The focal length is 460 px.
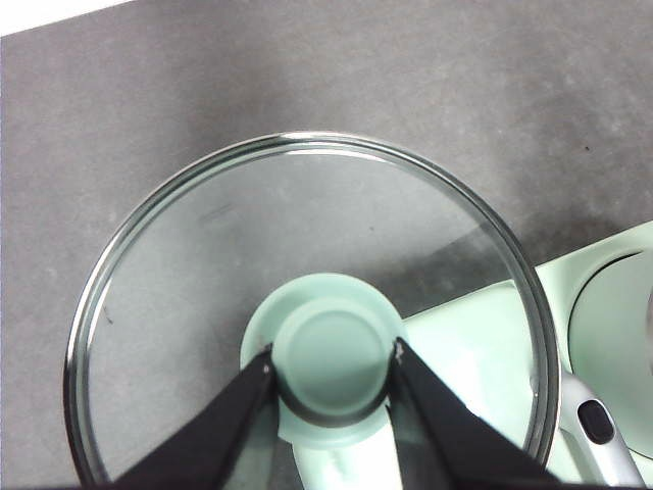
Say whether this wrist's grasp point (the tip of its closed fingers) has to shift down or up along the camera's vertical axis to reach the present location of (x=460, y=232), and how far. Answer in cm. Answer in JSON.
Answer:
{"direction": "up", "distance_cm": 4.2}

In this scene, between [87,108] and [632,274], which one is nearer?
[632,274]

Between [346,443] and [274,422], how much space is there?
1.8cm

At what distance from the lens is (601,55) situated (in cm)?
47.0

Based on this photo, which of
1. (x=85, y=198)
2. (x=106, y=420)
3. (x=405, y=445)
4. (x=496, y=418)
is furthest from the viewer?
(x=85, y=198)

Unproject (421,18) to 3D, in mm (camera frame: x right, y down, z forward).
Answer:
(88, -227, 465)

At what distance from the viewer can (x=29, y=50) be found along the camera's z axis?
1.396 ft

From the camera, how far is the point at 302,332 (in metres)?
0.107

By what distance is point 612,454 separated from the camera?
0.254 m

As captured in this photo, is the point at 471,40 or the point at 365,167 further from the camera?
the point at 471,40

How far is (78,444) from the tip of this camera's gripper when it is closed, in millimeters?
85

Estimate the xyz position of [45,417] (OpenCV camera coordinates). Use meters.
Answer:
(-0.221, 0.131, 0.356)

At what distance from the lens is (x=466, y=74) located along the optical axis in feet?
1.489

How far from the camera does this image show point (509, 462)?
0.070m

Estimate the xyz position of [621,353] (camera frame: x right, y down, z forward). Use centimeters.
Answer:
(17.4, 6.5, 28.2)

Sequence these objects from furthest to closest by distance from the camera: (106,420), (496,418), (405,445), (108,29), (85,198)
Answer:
(108,29) → (85,198) → (106,420) → (496,418) → (405,445)

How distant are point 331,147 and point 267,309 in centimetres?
7.1

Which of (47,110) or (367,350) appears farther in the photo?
(47,110)

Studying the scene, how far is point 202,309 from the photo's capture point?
38.4 cm

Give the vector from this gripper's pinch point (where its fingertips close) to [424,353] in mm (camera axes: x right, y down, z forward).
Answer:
(58, 41, 178)

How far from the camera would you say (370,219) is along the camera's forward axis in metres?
0.413

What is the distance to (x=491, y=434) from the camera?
0.254 feet

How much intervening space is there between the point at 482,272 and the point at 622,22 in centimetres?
31.4

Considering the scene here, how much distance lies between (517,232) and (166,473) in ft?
1.316

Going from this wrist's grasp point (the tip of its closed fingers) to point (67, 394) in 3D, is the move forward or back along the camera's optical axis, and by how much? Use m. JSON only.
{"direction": "forward", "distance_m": 0.018}

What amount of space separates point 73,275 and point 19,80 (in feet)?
0.625

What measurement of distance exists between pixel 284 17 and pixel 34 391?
393 millimetres
